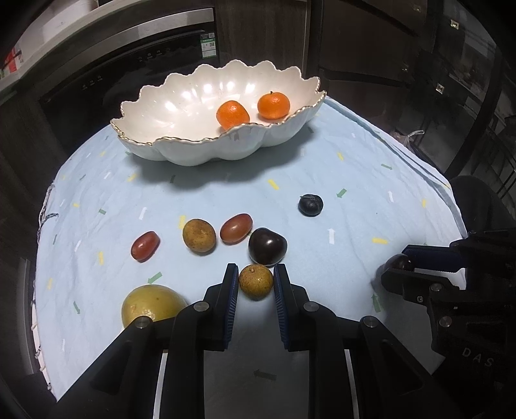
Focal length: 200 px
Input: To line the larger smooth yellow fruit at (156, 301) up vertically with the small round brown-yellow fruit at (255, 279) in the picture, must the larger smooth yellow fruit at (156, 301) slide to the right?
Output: Yes
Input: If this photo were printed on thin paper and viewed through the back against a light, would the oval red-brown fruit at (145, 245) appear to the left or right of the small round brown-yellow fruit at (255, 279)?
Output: Right
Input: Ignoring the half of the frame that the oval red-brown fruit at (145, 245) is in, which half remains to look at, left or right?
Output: Right
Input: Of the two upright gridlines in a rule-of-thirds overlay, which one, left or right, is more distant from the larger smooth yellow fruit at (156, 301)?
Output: Right
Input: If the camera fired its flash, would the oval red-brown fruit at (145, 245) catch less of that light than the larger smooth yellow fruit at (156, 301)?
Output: Yes
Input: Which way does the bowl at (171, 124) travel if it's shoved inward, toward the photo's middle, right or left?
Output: Right
